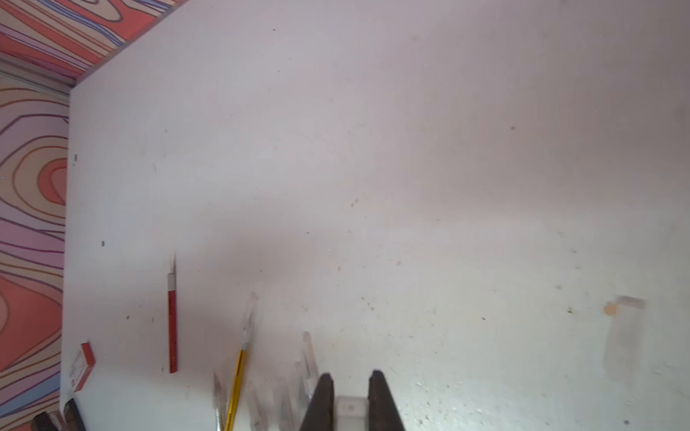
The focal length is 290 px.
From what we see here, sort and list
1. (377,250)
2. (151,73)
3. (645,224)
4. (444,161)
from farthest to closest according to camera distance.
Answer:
1. (151,73)
2. (377,250)
3. (444,161)
4. (645,224)

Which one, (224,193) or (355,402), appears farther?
(224,193)

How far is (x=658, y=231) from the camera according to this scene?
15.7 cm

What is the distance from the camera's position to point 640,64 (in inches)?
6.60

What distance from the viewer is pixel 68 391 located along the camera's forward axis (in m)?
0.513

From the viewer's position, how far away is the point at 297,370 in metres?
0.275

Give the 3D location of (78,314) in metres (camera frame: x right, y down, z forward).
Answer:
(-0.468, 0.164, 0.519)

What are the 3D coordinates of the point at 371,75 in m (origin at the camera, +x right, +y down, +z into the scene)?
(0.024, -0.116, 0.261)

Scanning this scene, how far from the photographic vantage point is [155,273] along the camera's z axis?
16.10 inches

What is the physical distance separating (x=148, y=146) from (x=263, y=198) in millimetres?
253

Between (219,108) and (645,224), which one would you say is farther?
(219,108)

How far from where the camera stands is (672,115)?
0.521 feet

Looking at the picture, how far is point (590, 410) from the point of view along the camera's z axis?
0.165 meters

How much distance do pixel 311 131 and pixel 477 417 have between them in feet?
0.861

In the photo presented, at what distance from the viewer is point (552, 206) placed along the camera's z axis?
0.184 meters

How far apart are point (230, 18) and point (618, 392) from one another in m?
0.491

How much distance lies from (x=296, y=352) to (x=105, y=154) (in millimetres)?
487
